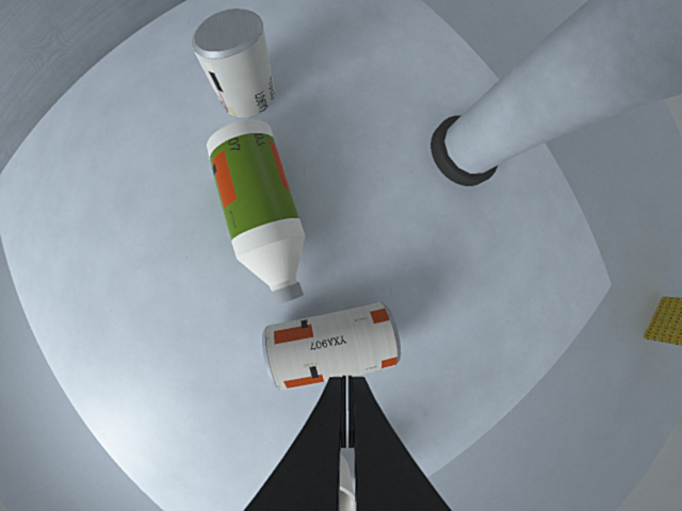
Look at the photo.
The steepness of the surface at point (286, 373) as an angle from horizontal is 12 deg.
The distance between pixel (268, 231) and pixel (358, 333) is 4.6 inches.
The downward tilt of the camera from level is 84 deg.
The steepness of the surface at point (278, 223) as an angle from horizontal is 28 deg.
